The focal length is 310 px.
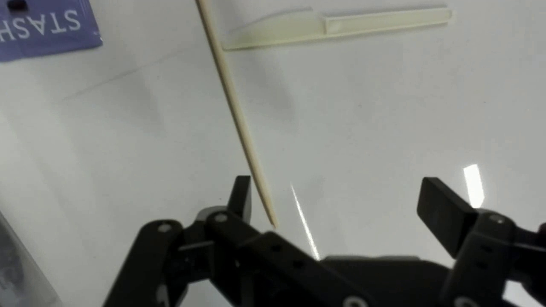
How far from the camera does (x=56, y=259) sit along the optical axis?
0.741 feet

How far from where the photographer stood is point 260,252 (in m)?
0.089

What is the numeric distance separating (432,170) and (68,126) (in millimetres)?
251

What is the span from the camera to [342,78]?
0.206m

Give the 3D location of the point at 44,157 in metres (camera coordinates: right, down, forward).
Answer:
(-0.151, 0.002, 0.206)

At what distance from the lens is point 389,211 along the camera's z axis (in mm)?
235

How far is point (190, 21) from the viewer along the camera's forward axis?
0.624ft

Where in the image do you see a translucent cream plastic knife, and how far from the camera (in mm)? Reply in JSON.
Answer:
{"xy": [341, 26], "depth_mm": 197}

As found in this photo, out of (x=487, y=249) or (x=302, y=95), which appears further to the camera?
(x=302, y=95)

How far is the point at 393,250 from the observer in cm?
24.4

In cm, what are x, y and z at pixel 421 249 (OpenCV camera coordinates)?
(11.5, 7.4, 24.5)

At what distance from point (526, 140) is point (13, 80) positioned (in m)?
0.345

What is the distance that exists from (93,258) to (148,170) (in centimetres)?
8.0

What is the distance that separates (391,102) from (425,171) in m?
0.058

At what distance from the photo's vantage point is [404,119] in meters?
0.216

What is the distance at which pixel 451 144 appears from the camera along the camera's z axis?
0.223m

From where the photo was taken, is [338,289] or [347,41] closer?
[338,289]

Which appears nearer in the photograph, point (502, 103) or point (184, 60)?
point (184, 60)
